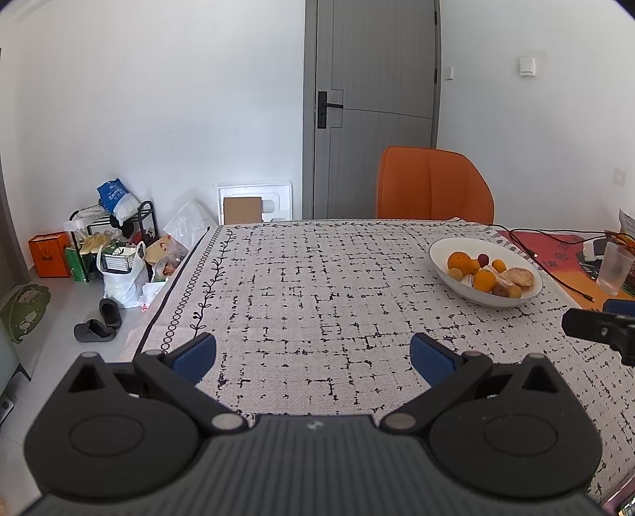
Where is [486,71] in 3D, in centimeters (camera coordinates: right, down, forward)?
(88.8, -100.3, 109.1)

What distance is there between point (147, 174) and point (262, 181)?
0.784 meters

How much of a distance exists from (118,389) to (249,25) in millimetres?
1948

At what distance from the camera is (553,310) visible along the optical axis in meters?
0.366

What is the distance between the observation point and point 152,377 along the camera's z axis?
0.072 meters

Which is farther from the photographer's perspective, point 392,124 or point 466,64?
point 392,124

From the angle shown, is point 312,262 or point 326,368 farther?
point 312,262

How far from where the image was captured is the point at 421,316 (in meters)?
0.369

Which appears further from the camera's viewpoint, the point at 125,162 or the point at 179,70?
the point at 125,162

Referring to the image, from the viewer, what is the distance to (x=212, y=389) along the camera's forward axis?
25.7 centimetres

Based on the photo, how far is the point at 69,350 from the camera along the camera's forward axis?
1131mm

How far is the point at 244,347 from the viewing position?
1.034 feet

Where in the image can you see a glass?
[615,268]

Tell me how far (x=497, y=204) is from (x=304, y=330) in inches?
52.78

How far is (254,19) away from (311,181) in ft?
3.717

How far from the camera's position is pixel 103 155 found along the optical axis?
1530mm

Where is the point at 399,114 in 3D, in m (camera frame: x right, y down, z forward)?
(0.538, -0.961, 1.662)

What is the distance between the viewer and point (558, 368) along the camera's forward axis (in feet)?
0.855
